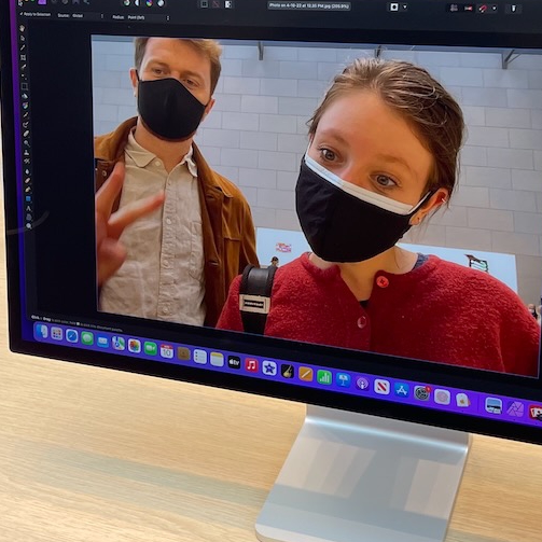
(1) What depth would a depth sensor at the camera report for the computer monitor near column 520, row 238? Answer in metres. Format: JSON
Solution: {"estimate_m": 1.17}
